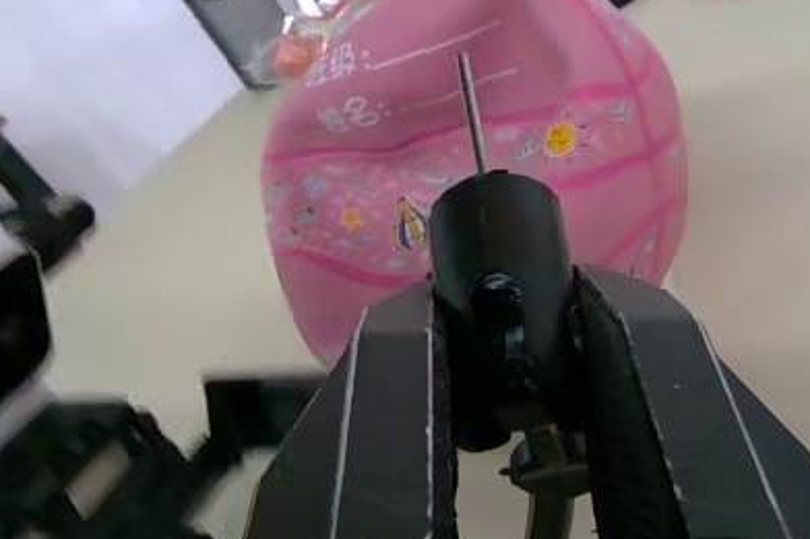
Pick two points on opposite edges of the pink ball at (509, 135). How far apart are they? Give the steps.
True span ≈ 16.4 cm
Opposite edges: (265, 196), (676, 95)
Span in pixels = √((676 - 265)² + (196 - 95)²) = 423 px
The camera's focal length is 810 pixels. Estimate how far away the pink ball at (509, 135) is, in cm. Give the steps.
Distance from the camera = focal length · true span / span in pixels = 810 · 16.4 / 423 = 31.4 cm
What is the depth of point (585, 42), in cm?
25.6
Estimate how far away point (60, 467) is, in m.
0.191
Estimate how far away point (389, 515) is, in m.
0.061
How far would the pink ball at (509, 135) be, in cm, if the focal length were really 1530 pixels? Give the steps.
Distance from the camera = focal length · true span / span in pixels = 1530 · 16.4 / 423 = 59.3 cm
